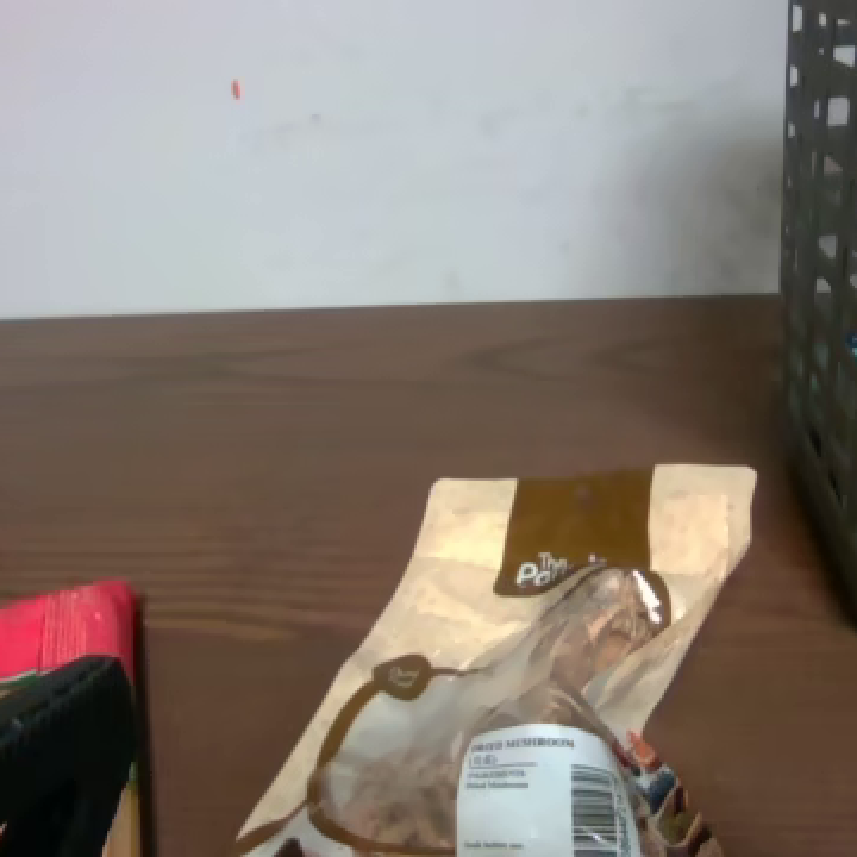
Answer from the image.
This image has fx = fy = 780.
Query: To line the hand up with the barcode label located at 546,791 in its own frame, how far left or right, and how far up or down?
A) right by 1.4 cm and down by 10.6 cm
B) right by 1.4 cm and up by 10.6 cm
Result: A
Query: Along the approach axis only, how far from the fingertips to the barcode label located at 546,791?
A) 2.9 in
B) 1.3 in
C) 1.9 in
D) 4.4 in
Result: A
